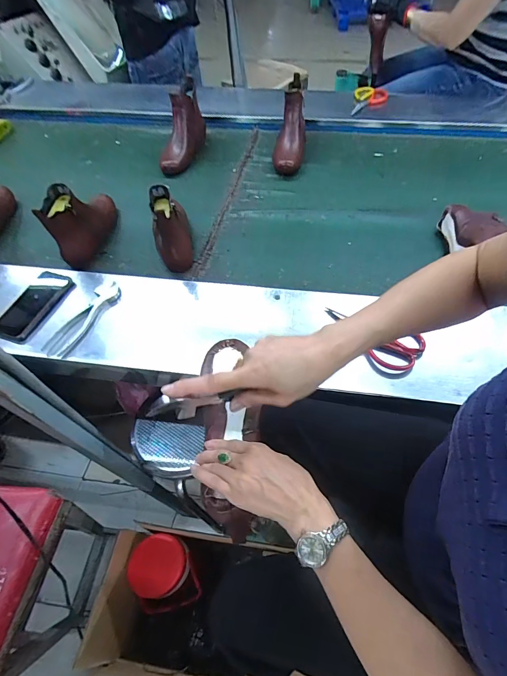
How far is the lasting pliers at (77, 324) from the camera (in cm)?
67.9
